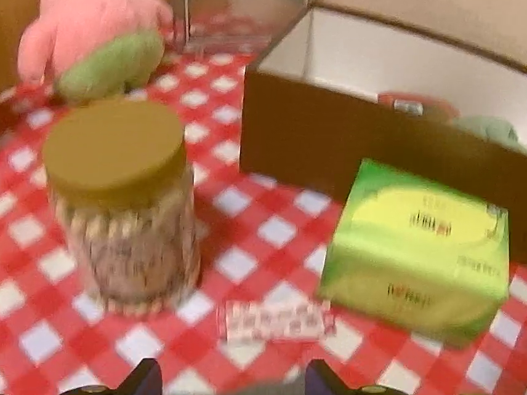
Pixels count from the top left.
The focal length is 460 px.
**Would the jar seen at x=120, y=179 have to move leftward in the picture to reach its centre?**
no

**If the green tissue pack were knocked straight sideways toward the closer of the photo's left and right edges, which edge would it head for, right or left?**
right

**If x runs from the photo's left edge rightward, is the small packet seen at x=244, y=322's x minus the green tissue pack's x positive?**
no

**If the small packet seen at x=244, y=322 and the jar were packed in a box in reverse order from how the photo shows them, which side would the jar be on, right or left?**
right

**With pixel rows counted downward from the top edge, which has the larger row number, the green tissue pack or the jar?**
the green tissue pack

